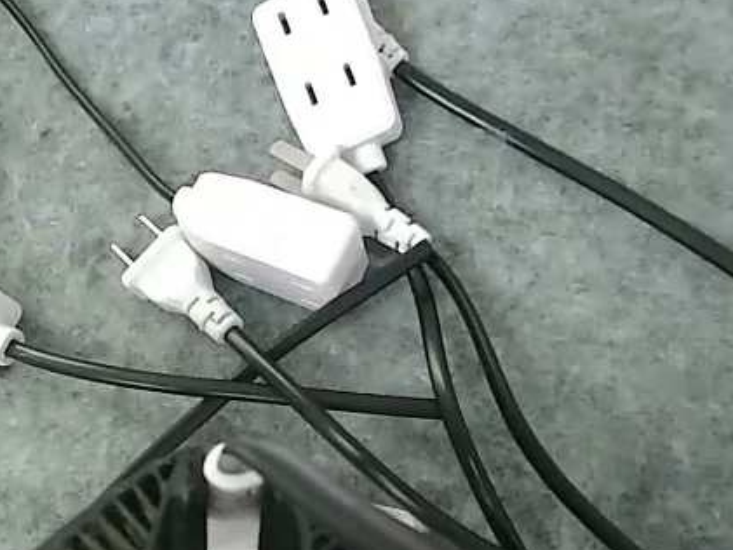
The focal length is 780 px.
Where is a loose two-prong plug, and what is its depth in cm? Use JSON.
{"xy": [173, 274], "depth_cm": 22.7}
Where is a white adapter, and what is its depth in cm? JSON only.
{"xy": [265, 239], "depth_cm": 21.1}
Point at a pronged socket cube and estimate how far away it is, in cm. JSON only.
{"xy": [326, 56], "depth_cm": 22.4}
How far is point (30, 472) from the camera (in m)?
0.233
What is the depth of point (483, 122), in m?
0.232
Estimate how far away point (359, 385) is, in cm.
21.9
